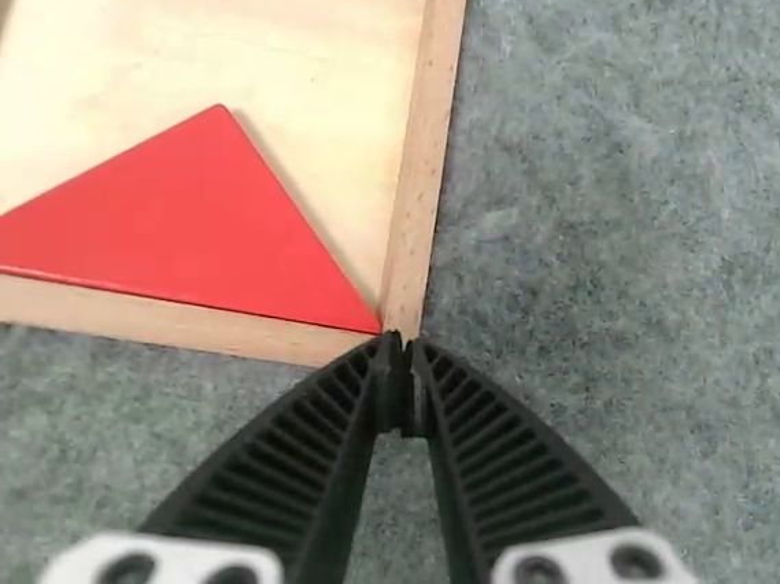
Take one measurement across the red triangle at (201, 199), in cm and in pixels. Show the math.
Real span ≈ 5.0 cm
Endpoints: (185, 302), (217, 105)
Span in pixels = √((217 - 185)² + (302 - 105)²) = 200 px
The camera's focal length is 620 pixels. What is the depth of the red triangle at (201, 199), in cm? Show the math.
Depth = focal length · real span / span in pixels = 620 · 5.0 / 200 = 15.5 cm
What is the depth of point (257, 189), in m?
0.151
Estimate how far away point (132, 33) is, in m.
0.157
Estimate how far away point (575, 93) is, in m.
0.198
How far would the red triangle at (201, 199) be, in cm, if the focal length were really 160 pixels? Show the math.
Depth = focal length · real span / span in pixels = 160 · 5.0 / 200 = 4.0 cm
